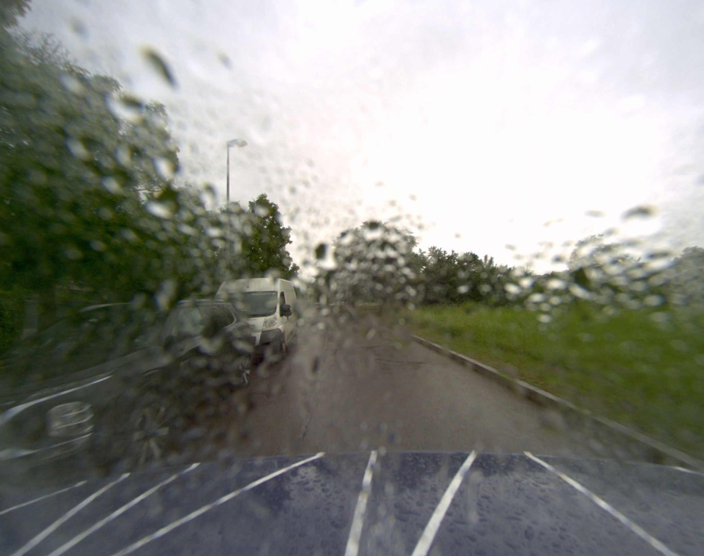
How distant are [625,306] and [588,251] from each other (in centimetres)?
663

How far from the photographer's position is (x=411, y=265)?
23867 mm

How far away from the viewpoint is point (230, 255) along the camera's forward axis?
47.6ft

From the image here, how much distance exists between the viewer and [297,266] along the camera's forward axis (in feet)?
100

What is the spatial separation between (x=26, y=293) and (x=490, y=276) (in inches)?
1073

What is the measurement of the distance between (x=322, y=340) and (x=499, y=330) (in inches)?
281

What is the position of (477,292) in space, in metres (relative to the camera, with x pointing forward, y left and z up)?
(26.17, -11.48, -1.31)

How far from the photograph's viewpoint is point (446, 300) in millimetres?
26514

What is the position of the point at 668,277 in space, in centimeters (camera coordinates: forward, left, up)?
(2196, -2543, 7)

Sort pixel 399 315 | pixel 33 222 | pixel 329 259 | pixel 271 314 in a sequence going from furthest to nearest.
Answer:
pixel 329 259, pixel 399 315, pixel 271 314, pixel 33 222

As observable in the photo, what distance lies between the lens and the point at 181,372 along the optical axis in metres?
3.64

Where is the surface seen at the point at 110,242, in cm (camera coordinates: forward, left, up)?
(506, 375, 53)

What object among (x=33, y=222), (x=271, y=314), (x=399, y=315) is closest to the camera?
(x=33, y=222)

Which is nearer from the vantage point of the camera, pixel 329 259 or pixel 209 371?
pixel 209 371

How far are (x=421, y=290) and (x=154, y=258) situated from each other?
2185 cm

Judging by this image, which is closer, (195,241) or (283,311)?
(195,241)

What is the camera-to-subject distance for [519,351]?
22.4 feet

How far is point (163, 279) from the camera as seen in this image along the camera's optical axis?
679 centimetres

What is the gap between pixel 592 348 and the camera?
6.30 m

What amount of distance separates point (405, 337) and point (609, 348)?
22.9ft

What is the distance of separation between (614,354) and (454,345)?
4356 millimetres

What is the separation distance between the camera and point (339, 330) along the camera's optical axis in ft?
54.1
